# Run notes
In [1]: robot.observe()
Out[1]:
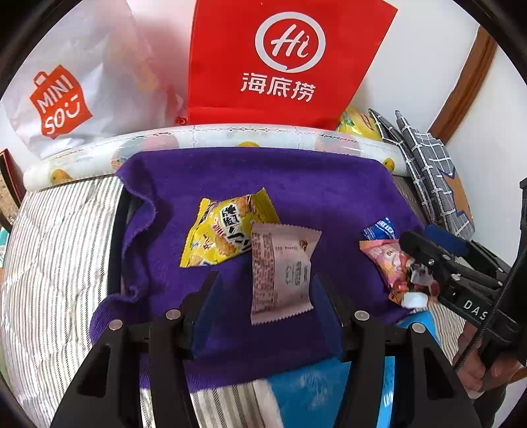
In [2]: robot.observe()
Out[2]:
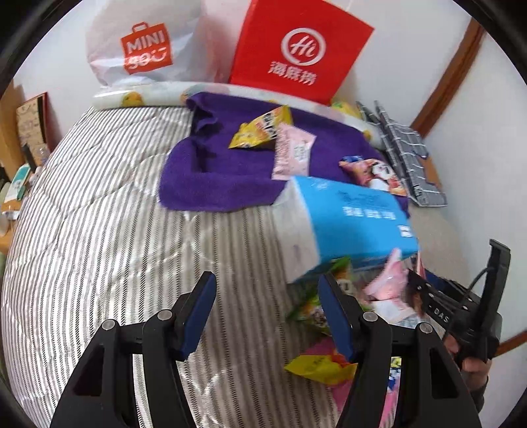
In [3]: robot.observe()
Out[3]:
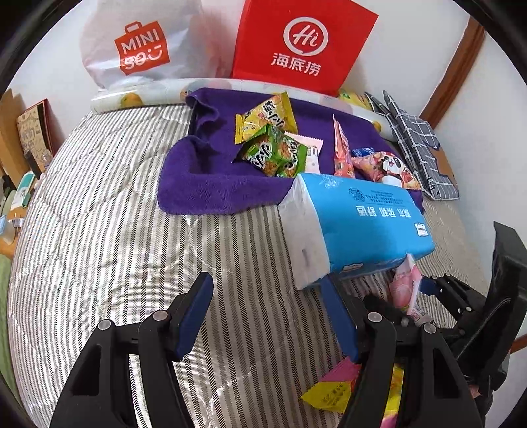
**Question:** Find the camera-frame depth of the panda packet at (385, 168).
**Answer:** Close to 220 mm.

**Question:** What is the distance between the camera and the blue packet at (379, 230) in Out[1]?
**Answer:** The depth is 205 mm.

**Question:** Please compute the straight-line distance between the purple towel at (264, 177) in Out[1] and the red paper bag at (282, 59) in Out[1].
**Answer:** 151 mm or so.

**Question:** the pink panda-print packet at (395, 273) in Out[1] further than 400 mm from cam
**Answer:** No

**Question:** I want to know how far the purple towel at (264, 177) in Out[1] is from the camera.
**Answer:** That's 227 mm.

